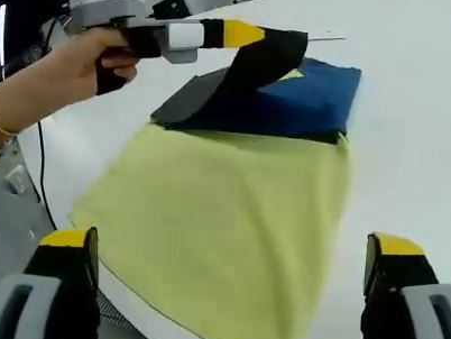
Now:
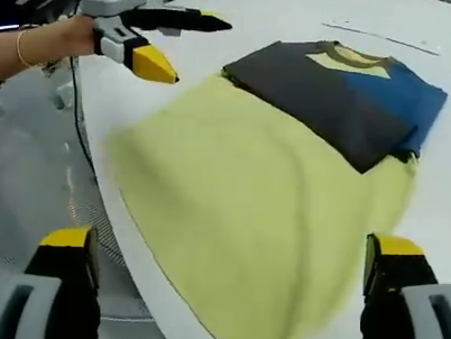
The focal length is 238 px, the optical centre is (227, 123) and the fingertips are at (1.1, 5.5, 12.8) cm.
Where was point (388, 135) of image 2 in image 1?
[313, 124]
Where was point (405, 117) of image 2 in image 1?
[325, 103]
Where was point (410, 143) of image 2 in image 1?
[335, 124]
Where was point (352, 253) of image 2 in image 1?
[312, 235]
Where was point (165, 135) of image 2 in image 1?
[119, 192]
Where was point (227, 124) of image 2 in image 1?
[168, 164]
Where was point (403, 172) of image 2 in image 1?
[335, 153]
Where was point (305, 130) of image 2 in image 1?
[238, 144]
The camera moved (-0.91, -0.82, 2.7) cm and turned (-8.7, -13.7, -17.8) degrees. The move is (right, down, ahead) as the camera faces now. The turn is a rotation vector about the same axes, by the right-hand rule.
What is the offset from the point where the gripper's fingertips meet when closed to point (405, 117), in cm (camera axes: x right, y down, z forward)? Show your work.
Match in image 1: (325, 103)
Lens distortion: too large to triangulate
Depth ~ 22.0 cm
Right of the camera ~ 20.7 cm
Down from the camera ~ -0.7 cm
From the fingertips = (right, down, depth) - fingertips = (20.7, -0.7, 22.0) - (1.1, 5.5, 12.8) = (19.6, -6.2, 9.2) cm
Between the fingers? no
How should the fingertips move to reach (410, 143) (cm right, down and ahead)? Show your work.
Match in image 1: (335, 124)
Lens distortion: too large to triangulate
Depth ~ 19.1 cm
Right of the camera ~ 18.8 cm
Down from the camera ~ 2.0 cm
From the fingertips = (right, down, depth) - fingertips = (18.8, 2.0, 19.1) - (1.1, 5.5, 12.8) = (17.7, -3.5, 6.3) cm
Between the fingers? no
